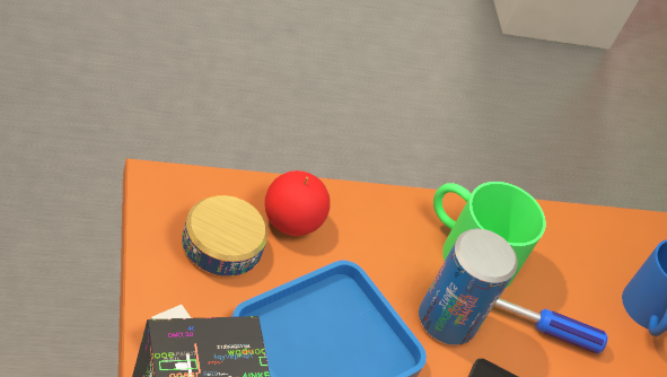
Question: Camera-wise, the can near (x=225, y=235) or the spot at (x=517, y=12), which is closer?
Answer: Pretty sure it's the can near (x=225, y=235).

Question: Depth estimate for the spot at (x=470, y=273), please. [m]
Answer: 1.12 metres or so.

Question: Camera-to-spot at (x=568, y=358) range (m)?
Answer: 1.24 metres.

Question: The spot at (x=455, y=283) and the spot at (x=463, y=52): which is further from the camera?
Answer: The spot at (x=463, y=52) is deeper.

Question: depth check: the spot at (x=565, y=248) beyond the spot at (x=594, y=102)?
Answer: No

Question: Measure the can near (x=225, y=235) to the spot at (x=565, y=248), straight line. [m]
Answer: Straight line: 0.41 metres.

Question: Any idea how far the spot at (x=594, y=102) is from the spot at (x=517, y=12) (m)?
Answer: About 0.28 metres apart.

